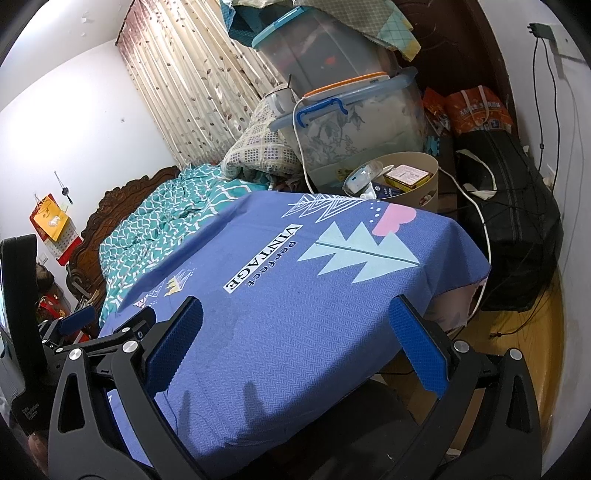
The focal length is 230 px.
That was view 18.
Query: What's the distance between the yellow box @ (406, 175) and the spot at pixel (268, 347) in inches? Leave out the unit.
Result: 15.8
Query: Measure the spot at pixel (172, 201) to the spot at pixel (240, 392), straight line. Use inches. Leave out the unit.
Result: 78.5
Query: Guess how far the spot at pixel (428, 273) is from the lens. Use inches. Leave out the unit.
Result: 8.4
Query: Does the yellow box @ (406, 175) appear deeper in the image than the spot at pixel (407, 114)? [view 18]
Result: no
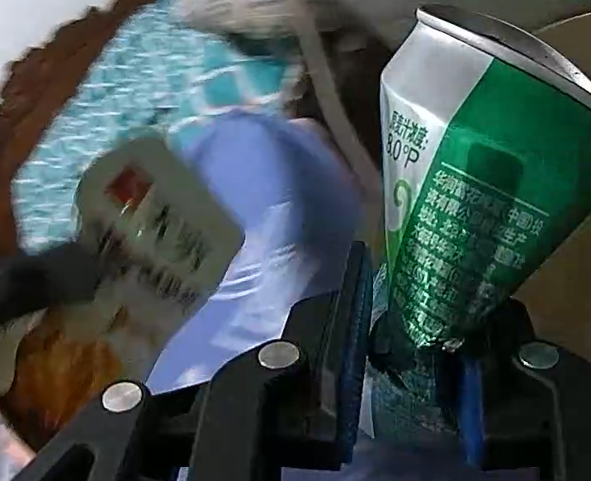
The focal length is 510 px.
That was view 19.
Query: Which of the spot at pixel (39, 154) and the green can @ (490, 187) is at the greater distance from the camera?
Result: spot at pixel (39, 154)
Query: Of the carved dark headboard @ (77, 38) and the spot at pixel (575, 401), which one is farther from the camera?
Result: carved dark headboard @ (77, 38)
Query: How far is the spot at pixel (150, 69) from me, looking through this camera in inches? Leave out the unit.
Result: 72.3
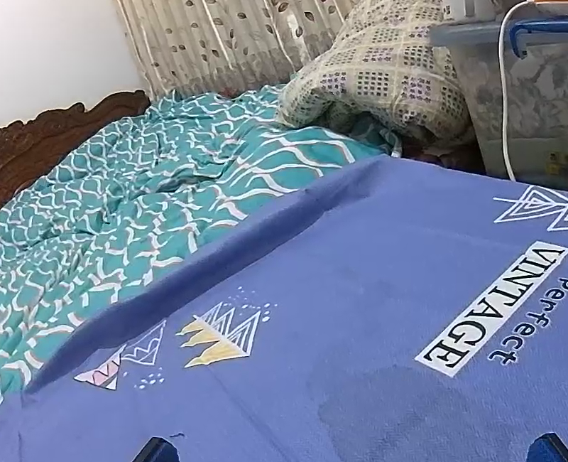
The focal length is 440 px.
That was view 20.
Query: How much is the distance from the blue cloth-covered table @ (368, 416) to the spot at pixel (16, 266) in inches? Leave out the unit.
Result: 50.3
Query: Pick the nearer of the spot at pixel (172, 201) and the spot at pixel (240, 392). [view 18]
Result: spot at pixel (240, 392)
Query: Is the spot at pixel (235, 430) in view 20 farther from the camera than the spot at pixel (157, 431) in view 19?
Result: yes
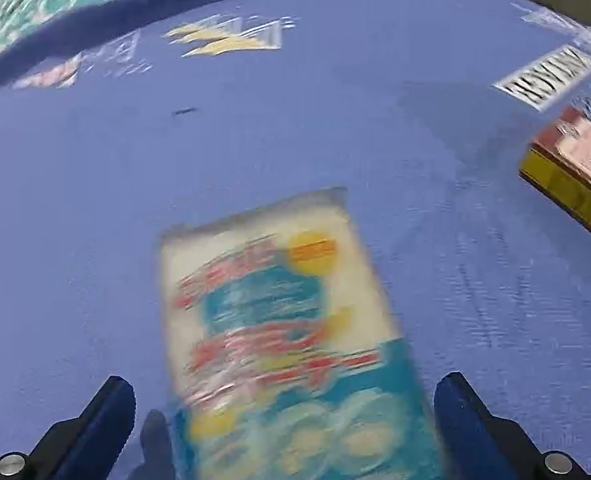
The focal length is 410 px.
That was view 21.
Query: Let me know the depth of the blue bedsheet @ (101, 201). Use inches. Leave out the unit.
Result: 7.3
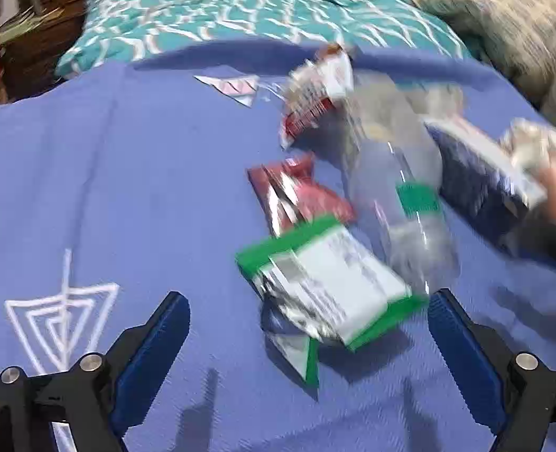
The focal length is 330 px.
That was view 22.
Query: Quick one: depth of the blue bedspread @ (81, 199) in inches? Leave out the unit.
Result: 8.7
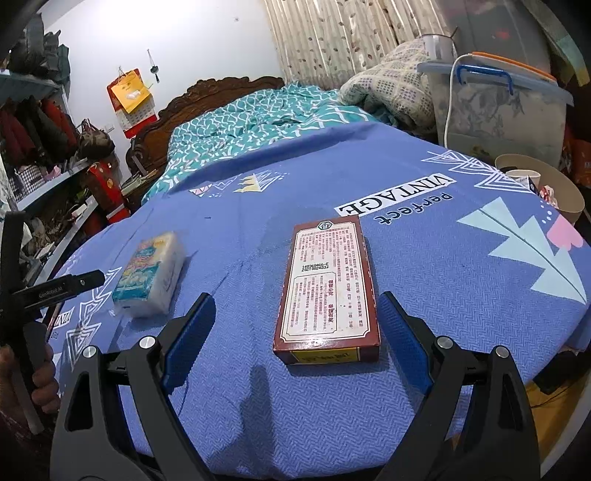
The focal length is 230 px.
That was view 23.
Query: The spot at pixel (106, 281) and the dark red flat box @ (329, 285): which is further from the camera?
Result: spot at pixel (106, 281)
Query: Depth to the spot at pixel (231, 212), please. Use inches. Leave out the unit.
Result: 13.2
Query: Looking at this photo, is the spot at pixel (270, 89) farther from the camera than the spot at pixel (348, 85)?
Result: yes
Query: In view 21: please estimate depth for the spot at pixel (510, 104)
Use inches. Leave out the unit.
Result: 8.7
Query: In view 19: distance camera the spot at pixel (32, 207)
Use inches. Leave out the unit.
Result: 77.8
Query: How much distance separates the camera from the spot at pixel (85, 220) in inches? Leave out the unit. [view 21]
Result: 7.0
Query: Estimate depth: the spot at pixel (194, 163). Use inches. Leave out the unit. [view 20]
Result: 47.9
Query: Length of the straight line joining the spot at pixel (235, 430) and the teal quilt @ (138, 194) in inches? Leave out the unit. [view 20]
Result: 44.6
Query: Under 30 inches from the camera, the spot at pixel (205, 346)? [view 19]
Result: yes
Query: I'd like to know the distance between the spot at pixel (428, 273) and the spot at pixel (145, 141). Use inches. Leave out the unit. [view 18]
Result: 112.3
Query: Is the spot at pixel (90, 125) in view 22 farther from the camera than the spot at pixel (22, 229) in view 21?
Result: yes
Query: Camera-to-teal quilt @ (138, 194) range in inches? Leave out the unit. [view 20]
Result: 51.9
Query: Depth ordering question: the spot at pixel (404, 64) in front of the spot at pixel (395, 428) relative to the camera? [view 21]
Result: no
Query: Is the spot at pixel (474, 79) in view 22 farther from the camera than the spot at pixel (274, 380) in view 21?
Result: yes
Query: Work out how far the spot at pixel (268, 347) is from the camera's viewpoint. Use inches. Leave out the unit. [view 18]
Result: 8.8
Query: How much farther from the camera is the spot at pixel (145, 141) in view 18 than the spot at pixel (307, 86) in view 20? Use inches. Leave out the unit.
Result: 47.0
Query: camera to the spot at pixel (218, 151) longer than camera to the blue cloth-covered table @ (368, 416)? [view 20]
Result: yes
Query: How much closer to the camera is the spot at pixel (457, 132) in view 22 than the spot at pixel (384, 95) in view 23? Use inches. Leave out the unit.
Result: 13.7
